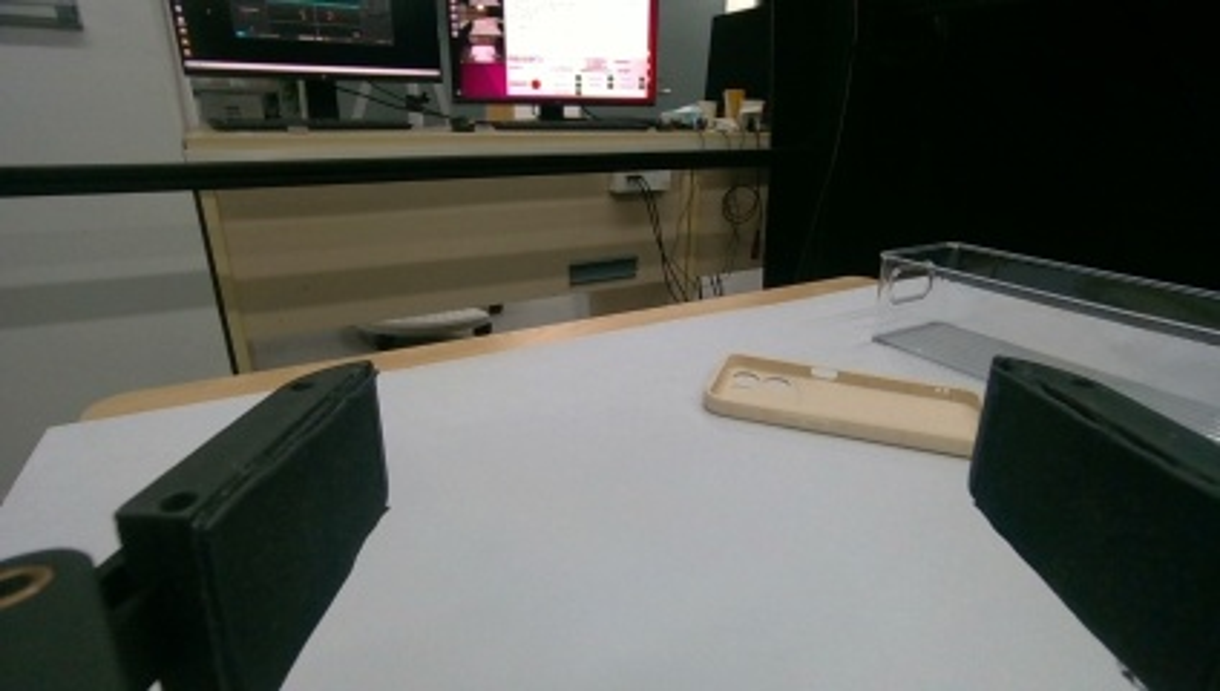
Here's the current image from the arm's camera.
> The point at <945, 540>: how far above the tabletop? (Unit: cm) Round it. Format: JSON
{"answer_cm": 0}
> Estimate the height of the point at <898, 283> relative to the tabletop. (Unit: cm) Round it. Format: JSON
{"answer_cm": 5}
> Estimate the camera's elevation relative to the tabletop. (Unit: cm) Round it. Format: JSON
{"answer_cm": 17}
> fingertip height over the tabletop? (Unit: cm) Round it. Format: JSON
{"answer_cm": 13}
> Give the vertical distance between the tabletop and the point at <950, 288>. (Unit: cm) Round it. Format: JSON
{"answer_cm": 5}
